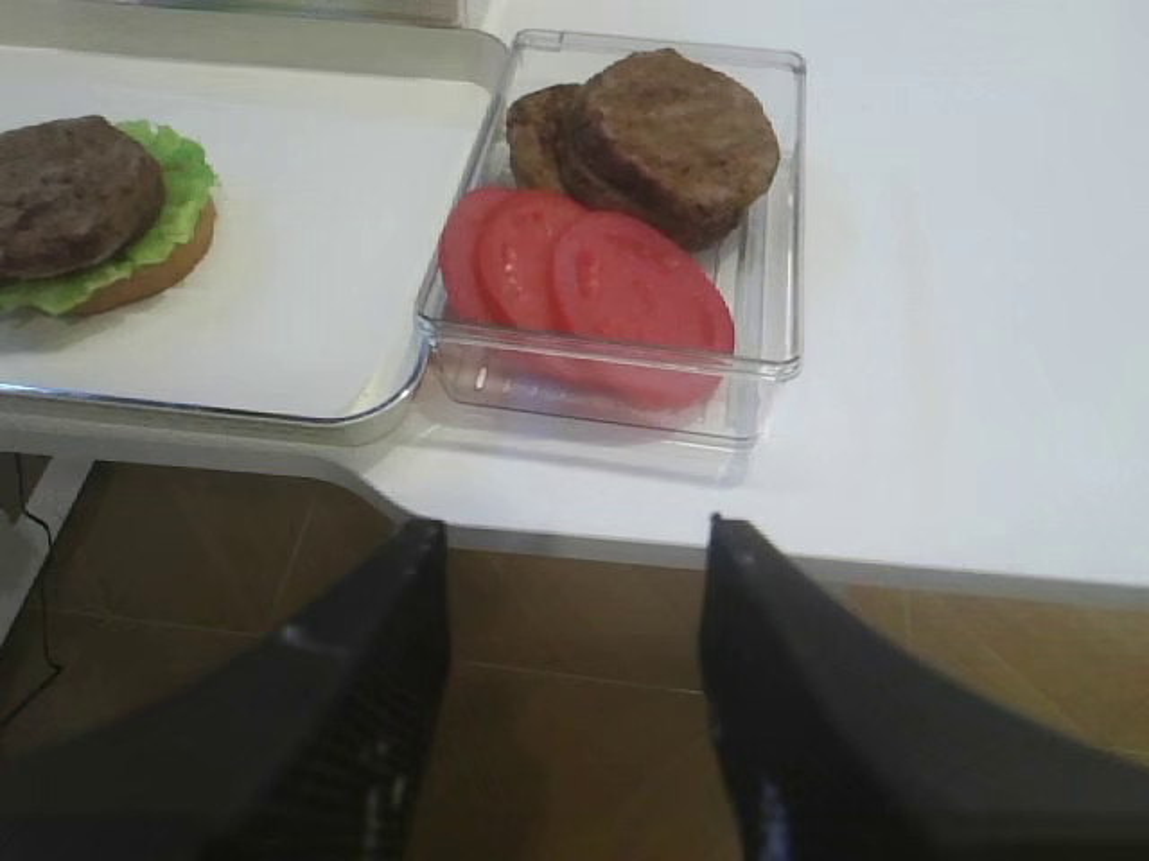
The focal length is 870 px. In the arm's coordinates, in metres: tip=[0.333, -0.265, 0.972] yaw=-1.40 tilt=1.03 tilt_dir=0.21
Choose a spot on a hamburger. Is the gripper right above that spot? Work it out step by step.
Hamburger: pixel (105, 205)
Where the gripper would land: below the image
Offset right in the image: about -0.187 m
Offset up in the image: about 0.219 m
Image right, in the arm's axes = (cos(yaw), sin(yaw)) = (cos(-1.40), sin(-1.40)) = (0.170, -0.985)
Image up, in the arm's axes = (-sin(yaw), cos(yaw)) = (0.985, 0.170)
Move = offset right * image right + offset up * image up = -0.187 * (0.170, -0.985) + 0.219 * (0.985, 0.170) = (0.184, 0.221) m
Target = tip + move = (0.333, -0.265) + (0.184, 0.221) = (0.517, -0.044) m
Distance to move = sqrt(0.184^2 + 0.221^2) = 0.288 m
Lined up (within 0.02 m)? 0.288 >= 0.02, so no
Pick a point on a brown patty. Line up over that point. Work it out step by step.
Brown patty: pixel (665, 126)
Where the gripper would land: below the image
Offset right in the image: about 0.031 m
Offset up in the image: about 0.272 m
Image right, in the arm's axes = (cos(yaw), sin(yaw)) = (cos(-1.40), sin(-1.40)) = (0.170, -0.985)
Image up, in the arm's axes = (-sin(yaw), cos(yaw)) = (0.985, 0.170)
Move = offset right * image right + offset up * image up = 0.031 * (0.170, -0.985) + 0.272 * (0.985, 0.170) = (0.273, 0.016) m
Target = tip + move = (0.333, -0.265) + (0.273, 0.016) = (0.606, -0.249) m
Distance to move = sqrt(0.273^2 + 0.016^2) = 0.273 m
Lined up already (within 0.02 m)? 0.273 >= 0.02, so no
